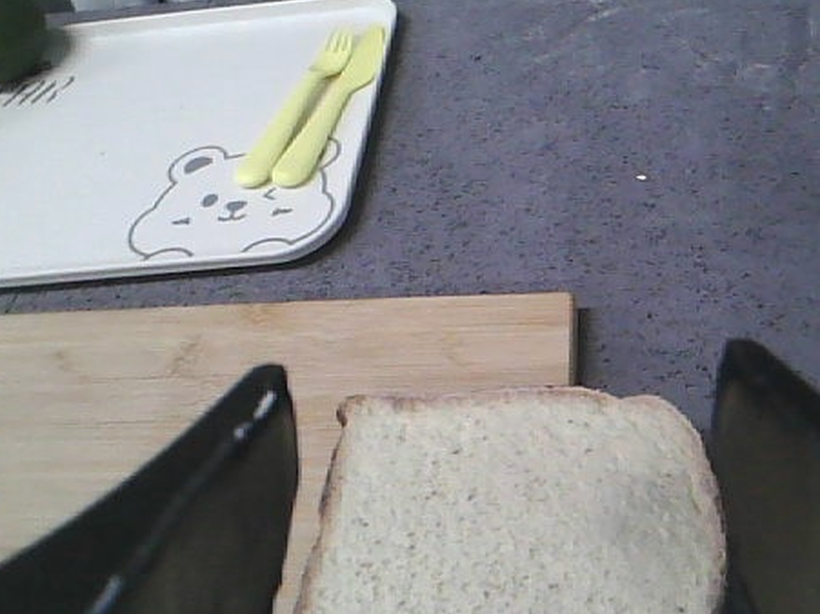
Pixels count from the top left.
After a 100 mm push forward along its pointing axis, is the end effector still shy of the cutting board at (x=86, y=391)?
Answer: yes
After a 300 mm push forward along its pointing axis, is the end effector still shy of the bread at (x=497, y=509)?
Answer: no
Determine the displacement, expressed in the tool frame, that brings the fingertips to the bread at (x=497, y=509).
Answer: left: 0.1 in / down: 5.7 in / forward: 5.9 in
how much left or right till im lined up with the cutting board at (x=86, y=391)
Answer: left: 7.1 in
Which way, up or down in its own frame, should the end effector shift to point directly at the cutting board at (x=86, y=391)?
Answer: down
